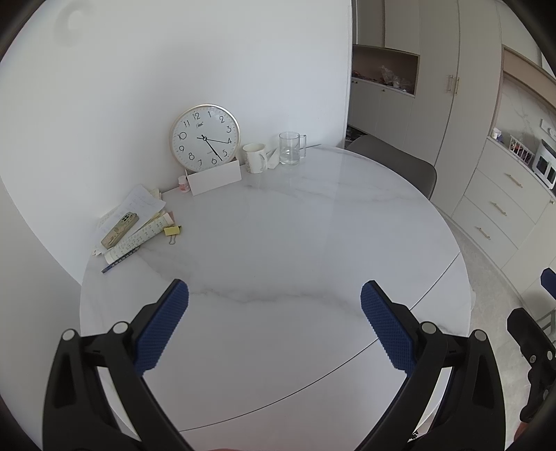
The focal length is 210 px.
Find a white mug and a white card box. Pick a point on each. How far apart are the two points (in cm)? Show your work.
White mug: at (255, 158), depth ≈ 74.9 cm
White card box: at (215, 179), depth ≈ 71.9 cm
Gap in the image plane ≈ 16.0 cm
Depth gap = 74.9 - 71.9 = 3.0 cm
Straight-line distance = sqrt(gap in the image plane^2 + depth gap^2) = sqrt(16.0^2 + 3.0^2) = 16.3 cm
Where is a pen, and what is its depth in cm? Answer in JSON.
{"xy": [120, 260], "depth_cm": 52.1}
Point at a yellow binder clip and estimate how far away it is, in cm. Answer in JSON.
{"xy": [173, 232], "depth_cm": 58.3}
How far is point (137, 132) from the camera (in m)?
0.560
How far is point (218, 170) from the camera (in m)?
0.702
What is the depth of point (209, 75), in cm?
55.9
